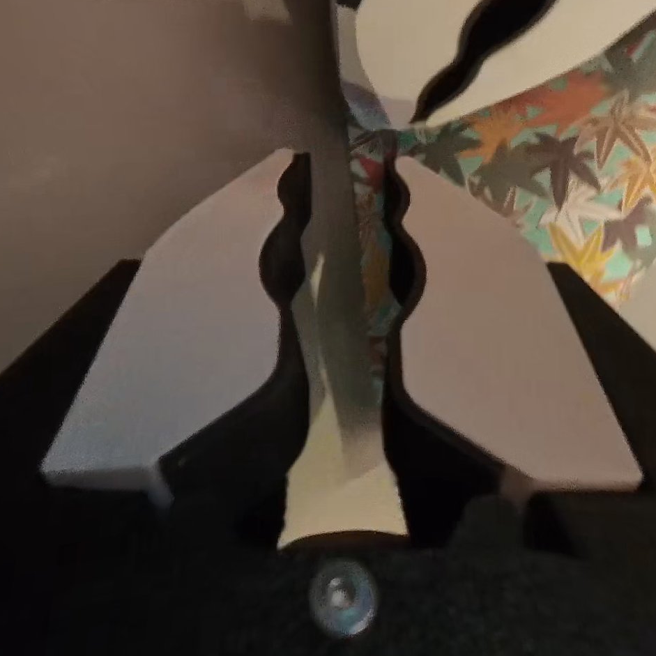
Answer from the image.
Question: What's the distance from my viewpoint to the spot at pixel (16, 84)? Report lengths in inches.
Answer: 4.9

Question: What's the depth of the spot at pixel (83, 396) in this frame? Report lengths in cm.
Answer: 7.5

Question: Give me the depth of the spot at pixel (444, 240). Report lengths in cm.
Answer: 9.7

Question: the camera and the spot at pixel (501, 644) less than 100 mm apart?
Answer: yes

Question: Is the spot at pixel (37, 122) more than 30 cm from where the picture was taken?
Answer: no

